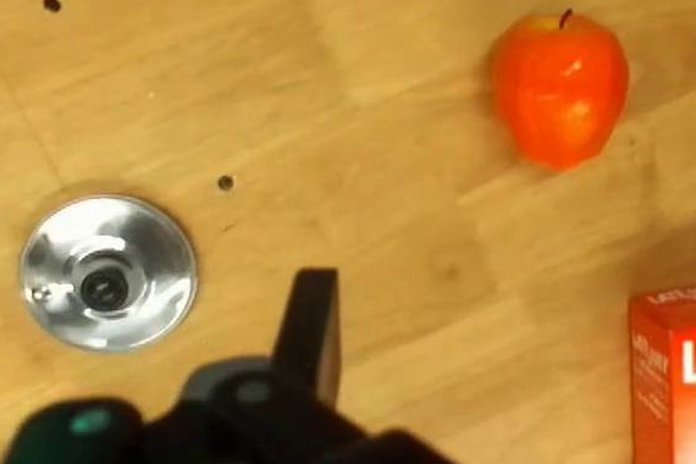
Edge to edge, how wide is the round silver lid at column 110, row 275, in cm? 9.6 cm
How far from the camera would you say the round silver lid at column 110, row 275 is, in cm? 49.0 cm
